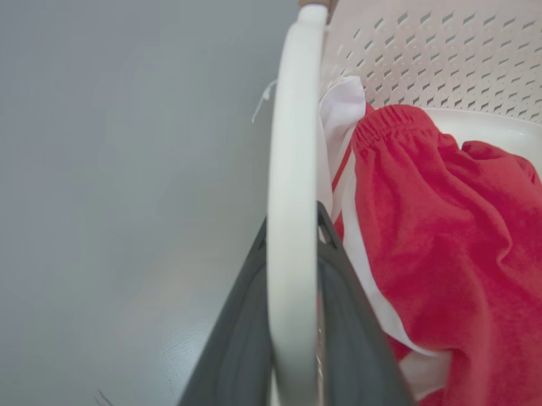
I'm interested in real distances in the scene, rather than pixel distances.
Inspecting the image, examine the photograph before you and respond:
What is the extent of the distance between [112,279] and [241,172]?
13.9cm

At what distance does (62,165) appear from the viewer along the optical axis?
0.235 meters

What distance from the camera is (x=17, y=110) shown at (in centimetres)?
23.4

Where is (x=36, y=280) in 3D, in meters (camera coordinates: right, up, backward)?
(-0.195, -0.065, -0.235)

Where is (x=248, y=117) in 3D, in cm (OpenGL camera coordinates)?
(-1.9, 7.3, -23.5)

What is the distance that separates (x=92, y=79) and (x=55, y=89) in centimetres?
3.3

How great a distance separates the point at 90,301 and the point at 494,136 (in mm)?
363

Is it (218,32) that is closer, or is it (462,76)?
(462,76)

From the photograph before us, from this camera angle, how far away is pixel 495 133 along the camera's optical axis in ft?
0.700

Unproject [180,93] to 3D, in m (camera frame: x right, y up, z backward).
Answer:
(-0.076, 0.093, -0.234)

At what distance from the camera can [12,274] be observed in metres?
0.235

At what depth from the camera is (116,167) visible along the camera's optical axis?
0.235 meters

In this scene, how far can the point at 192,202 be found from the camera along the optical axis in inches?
9.26

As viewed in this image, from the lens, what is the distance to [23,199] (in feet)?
0.770

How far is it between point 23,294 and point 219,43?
26.9cm

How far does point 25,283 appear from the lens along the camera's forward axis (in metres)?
0.235

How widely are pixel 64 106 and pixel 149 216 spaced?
118mm

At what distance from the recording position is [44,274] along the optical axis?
0.235m

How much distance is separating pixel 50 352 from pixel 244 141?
240 millimetres

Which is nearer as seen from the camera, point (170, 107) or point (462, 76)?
point (462, 76)

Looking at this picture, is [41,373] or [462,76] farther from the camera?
[41,373]
